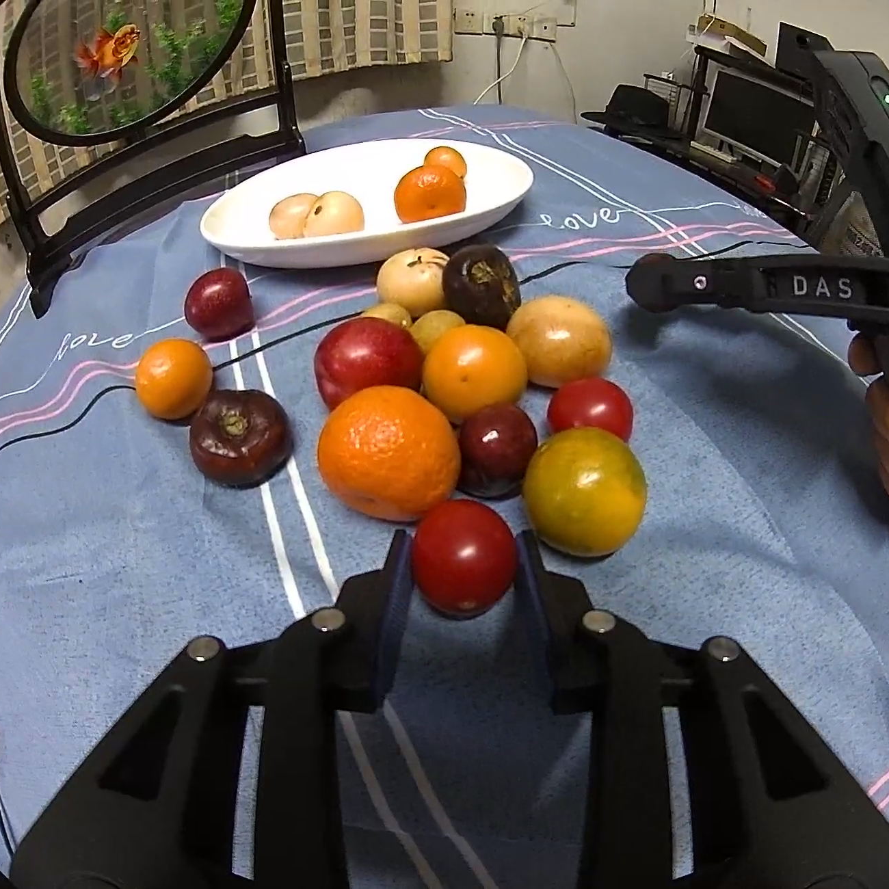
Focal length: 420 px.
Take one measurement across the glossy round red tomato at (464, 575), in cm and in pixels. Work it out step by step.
Real size ≈ 3.4 cm
Edges: (464, 499), (464, 619)
Size in the image = 619 - 499 = 120 px
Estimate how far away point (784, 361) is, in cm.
18.6
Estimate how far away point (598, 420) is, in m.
0.14
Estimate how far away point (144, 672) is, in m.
0.10
